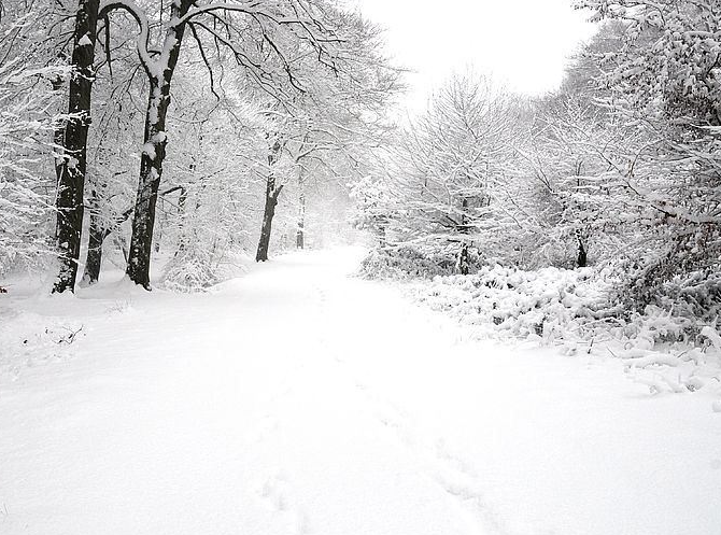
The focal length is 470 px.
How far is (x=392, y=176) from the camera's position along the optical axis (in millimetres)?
14080

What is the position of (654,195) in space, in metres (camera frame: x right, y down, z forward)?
(2.83, -0.70, 4.66)

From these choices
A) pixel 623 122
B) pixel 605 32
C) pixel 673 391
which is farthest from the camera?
pixel 605 32

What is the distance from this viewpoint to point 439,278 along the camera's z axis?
10.7 meters

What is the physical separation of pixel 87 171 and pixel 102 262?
8569 millimetres

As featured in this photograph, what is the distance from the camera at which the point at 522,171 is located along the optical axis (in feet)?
36.4

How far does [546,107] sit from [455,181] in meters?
13.8

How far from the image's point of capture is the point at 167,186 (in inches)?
470

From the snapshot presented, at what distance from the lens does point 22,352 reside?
4.85m

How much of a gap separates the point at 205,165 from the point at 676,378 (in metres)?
11.9

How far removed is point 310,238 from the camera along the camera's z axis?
141 feet

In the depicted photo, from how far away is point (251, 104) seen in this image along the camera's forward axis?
16.0 m

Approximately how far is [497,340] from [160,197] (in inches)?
382

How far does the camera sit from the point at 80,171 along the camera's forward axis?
7774mm

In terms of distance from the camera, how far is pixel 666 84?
447 centimetres

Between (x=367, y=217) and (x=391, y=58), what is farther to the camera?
(x=367, y=217)

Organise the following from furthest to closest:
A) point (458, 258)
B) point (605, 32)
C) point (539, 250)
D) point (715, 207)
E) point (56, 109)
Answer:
1. point (605, 32)
2. point (458, 258)
3. point (539, 250)
4. point (56, 109)
5. point (715, 207)

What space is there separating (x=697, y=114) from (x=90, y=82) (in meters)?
8.61

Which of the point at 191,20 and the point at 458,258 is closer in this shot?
the point at 191,20

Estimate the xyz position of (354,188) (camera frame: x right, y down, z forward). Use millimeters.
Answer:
(-227, -2572, 15241)

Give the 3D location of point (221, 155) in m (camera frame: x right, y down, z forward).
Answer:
(-4.00, -3.20, 13.14)

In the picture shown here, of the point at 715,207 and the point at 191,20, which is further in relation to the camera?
the point at 191,20

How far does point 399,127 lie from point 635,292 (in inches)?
410
